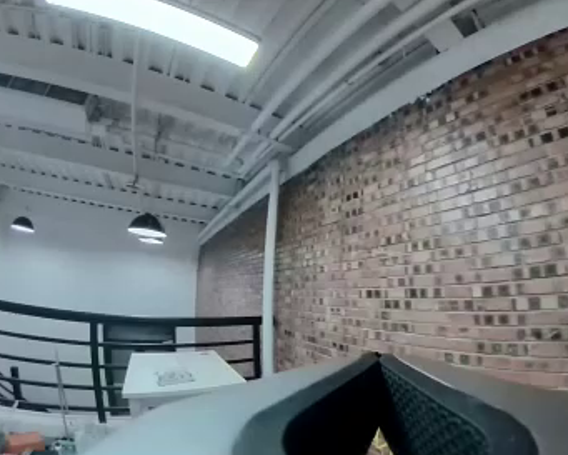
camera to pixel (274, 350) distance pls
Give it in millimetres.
Approx. 2486 millimetres.
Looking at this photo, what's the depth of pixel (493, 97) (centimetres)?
Approx. 83.7 centimetres.
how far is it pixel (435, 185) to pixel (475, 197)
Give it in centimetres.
Approx. 24.0 centimetres.
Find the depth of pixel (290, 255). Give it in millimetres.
Approx. 2410 millimetres.
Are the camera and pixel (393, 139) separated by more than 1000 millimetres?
Yes.
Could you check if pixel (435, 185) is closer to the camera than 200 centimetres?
Yes.
